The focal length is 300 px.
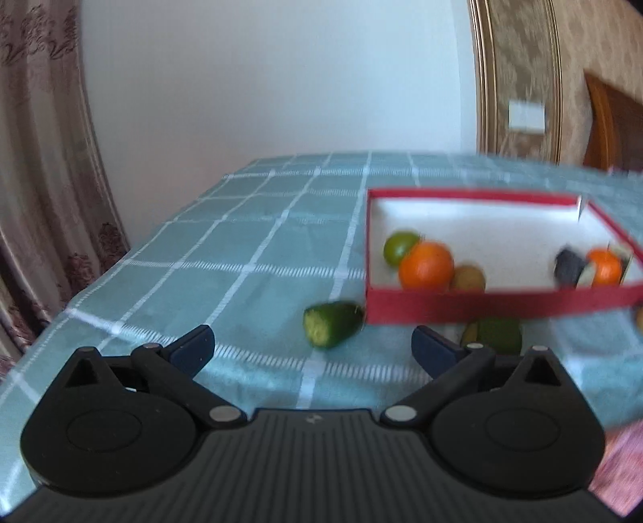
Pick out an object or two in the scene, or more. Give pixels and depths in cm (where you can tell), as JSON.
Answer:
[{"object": "brown fruit", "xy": [468, 278], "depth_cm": 19.6}, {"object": "green fruit", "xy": [500, 334], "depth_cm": 14.7}, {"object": "wall switch", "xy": [527, 117], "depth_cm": 71.9}, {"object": "wooden door", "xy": [611, 125]}, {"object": "patterned curtain", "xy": [40, 181]}, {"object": "teal checked tablecloth", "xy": [241, 250], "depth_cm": 31.9}]

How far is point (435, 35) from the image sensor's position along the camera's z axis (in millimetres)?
677

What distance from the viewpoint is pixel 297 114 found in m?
0.799

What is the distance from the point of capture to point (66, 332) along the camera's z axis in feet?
0.706

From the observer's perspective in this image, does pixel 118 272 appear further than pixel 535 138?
No

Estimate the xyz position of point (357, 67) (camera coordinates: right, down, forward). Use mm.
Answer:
(124, -538, 735)

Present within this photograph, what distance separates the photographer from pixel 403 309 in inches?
7.40

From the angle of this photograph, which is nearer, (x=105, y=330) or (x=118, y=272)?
(x=105, y=330)

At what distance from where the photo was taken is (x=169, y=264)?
0.310 meters

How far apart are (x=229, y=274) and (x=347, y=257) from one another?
0.375 feet

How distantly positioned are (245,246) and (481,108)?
804 millimetres

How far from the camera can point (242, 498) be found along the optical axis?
0.119ft

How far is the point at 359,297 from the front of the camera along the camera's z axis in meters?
0.234

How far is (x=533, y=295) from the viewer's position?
0.162m

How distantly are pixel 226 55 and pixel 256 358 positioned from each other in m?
0.849

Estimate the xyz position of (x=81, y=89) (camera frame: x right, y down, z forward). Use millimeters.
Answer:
(-749, -534, 632)

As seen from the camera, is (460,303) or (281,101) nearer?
(460,303)
